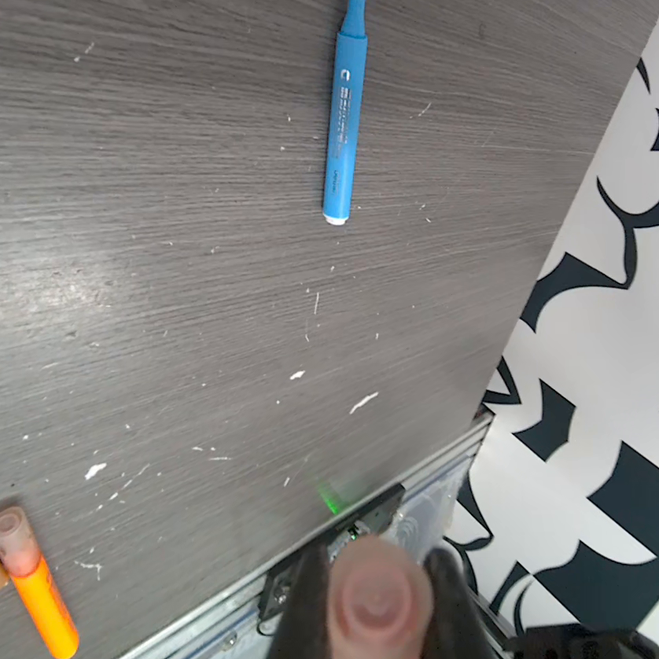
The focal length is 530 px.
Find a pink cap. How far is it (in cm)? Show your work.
Location: (377, 583)
Edge pixels: (331, 649), (419, 653)
Apparent size = sqrt((419 - 331)^2 + (653 - 649)^2) = 88 px
Physical size: about 1.2 cm
Distance = focal length * physical size / apparent size = 530 * 1.2 / 88 = 7.2 cm
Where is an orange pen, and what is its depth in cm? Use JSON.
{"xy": [10, 530], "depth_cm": 25.4}
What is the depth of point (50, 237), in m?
0.205
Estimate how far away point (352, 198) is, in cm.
32.3
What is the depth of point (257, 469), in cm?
39.1
